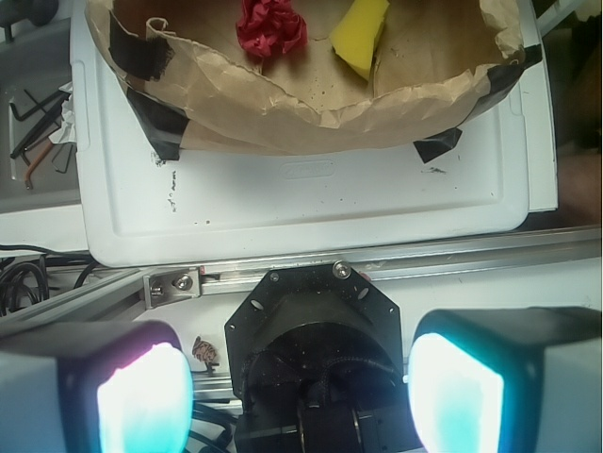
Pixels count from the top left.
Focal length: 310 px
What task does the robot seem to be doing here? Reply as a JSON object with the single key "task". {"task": "picking up items from or placing them into an open container"}
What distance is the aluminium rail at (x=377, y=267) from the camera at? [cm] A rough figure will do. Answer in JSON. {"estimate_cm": 28}
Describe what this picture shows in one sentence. A view from above shows an open brown paper container holding a crumpled red item and a yellow piece on a white plastic surface, with metal rails, a black mount and two glowing gripper fingers below it.
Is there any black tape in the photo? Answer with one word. Yes
